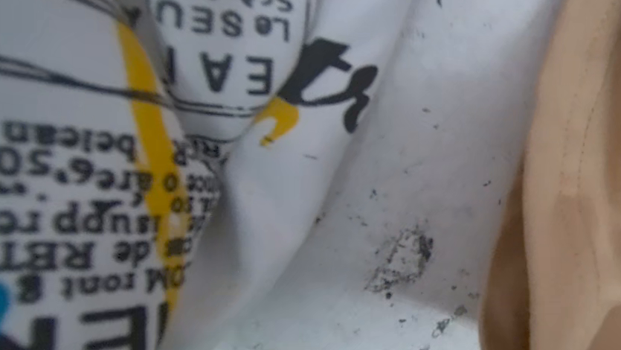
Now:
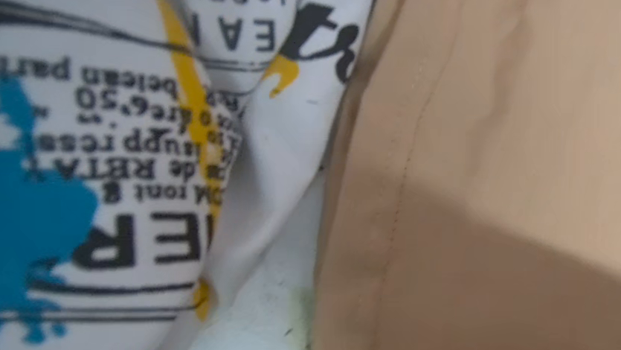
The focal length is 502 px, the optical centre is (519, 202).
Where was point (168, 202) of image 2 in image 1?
[108, 296]
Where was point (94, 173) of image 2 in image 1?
[8, 263]
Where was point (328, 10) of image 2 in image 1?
[341, 48]
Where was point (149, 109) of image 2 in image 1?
[95, 175]
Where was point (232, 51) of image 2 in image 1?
[216, 92]
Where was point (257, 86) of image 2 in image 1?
[245, 132]
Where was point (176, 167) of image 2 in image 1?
[124, 249]
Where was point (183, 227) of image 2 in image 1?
[125, 327]
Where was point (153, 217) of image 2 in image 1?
[85, 318]
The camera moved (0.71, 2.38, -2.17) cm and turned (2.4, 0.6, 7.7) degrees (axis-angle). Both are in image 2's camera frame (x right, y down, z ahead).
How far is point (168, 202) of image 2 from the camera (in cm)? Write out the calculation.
In image 1: (108, 296)
Lens distortion: small
Corrected for the turn = (108, 296) rotated by (-2.4, -0.6, -7.7) degrees = (113, 375)
Disparity in y = 375 - 202 = 173 px
Pixels from centre = 375 - 202 = 173 px
Depth = (focal length × move down - pixels from centre × move ahead) / disparity = (502 × 2.38 - 173 × (-2.17)) / 173 = (1194.76 - (-375.41)) / 173 = 1570.17 / 173 = 9.1 cm
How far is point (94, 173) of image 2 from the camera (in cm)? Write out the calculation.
In image 1: (8, 263)
Lens distortion: small
Corrected for the turn = (8, 263) rotated by (-2.4, -0.6, -7.7) degrees = (7, 355)
Disparity in y = 355 - 173 = 182 px
Pixels from centre = 355 - 202 = 153 px
Depth = (focal length × move down - pixels from centre × move ahead) / disparity = (502 × 2.38 - 153 × (-2.17)) / 182 = (1194.76 - (-332.01)) / 182 = 1526.77 / 182 = 8.4 cm
